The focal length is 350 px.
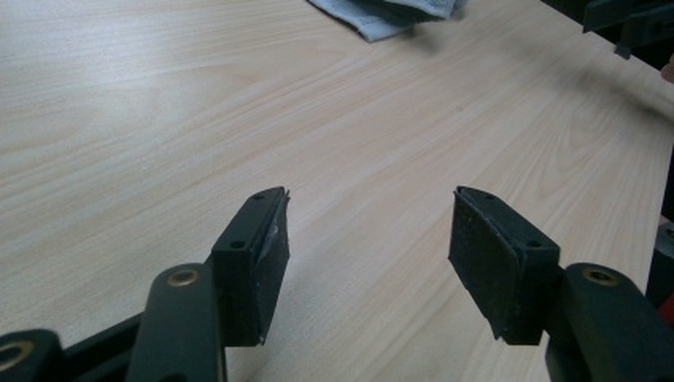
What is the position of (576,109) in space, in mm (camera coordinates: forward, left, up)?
(326, -227, 78)

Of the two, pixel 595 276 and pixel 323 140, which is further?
pixel 323 140

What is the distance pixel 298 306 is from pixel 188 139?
9.8cm

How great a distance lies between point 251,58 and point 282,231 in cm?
16.7

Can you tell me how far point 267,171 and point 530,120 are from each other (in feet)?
0.760

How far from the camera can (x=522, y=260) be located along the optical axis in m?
0.070

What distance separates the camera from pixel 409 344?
0.463 feet

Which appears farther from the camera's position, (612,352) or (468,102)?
(468,102)

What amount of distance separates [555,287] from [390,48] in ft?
0.847

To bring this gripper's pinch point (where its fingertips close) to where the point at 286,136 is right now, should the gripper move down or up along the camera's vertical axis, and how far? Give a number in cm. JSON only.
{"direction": "up", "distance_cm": 3.8}

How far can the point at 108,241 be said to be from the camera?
0.131 meters

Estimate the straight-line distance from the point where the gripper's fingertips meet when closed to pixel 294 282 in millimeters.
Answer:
50

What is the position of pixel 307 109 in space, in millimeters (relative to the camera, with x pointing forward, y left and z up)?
(210, 18, 50)

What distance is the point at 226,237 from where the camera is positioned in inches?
2.91

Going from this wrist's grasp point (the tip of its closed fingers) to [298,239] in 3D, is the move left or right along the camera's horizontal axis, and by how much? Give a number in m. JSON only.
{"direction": "left", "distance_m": 0.027}

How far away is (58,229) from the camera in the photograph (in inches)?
5.03

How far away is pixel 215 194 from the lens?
0.515ft

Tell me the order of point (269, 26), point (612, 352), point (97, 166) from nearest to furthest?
point (612, 352), point (97, 166), point (269, 26)

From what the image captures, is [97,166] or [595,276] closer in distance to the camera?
[595,276]

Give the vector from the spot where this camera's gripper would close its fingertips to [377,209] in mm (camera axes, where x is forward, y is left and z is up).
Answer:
(66, -11, -2)

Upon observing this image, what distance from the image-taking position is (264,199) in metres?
0.093

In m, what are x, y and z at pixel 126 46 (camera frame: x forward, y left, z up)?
(0.196, 0.121, 0.083)

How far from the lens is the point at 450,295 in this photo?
16.1cm

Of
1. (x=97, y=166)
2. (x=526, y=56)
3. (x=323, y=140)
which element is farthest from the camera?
(x=526, y=56)

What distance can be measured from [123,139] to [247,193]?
6.2 centimetres

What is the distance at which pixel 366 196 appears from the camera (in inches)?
7.18
